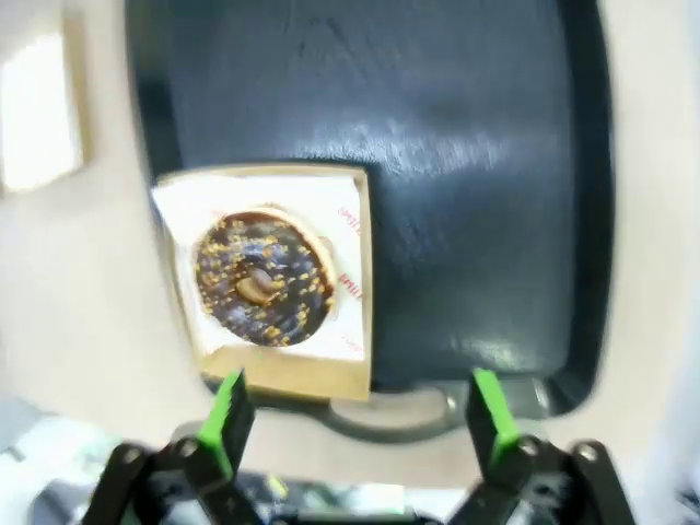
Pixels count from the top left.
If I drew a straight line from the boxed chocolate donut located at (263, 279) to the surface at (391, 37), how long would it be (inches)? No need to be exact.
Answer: 6 inches
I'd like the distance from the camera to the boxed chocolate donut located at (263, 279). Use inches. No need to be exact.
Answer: 9 inches
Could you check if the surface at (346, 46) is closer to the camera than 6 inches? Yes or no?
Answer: no
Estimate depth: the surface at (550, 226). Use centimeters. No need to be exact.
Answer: 22 centimeters
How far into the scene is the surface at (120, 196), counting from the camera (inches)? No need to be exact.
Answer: 11 inches
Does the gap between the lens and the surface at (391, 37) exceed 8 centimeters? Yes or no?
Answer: yes
